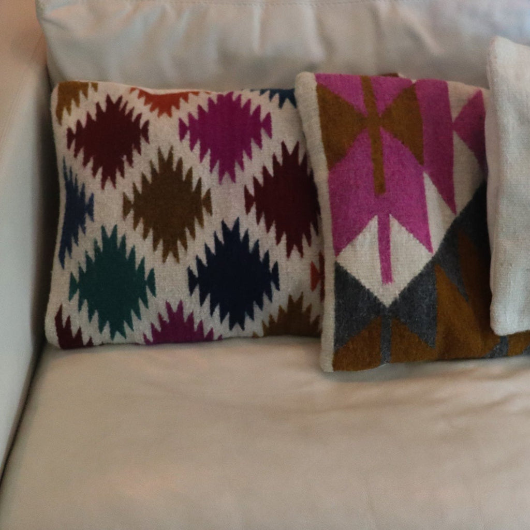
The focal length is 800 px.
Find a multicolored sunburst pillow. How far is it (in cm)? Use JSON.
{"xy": [181, 217], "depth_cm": 128.4}
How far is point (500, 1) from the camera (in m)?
1.359
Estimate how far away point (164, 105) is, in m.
1.305
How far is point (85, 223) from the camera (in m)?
1.283
